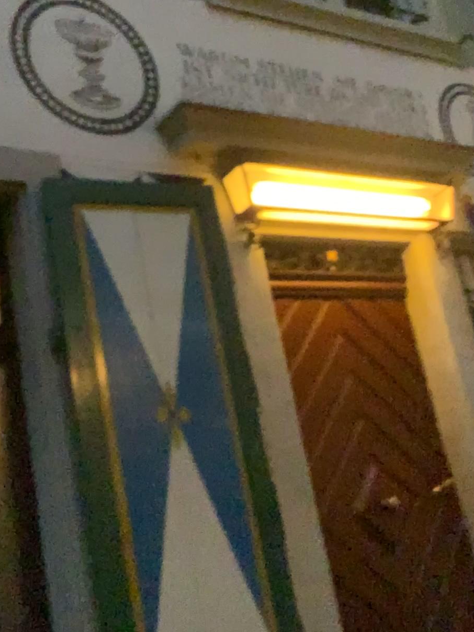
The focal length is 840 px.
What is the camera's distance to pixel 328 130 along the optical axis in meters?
4.10

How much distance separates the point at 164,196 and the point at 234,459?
1.09 metres

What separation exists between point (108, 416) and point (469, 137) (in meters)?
2.98

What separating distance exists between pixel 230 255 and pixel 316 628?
59.9 inches

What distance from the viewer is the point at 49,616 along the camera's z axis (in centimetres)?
297

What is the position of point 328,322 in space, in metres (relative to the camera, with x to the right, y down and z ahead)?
(0.45, 0.03, 4.13)

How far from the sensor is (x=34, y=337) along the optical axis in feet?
10.3

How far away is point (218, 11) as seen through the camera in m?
4.09

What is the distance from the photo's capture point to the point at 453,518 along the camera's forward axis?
4.22m

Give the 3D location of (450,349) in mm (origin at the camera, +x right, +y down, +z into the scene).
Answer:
(1101, 172, 4376)

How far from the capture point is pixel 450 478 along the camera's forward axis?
14.1 ft

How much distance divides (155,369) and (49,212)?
72 centimetres

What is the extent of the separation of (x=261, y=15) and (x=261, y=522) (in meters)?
2.54

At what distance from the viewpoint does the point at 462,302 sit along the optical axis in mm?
4464

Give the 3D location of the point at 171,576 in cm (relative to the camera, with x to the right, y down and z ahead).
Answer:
(-23, 90, 298)

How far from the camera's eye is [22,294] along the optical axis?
3180mm

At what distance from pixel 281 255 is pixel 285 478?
43.8 inches

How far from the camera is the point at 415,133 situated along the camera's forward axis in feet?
15.0
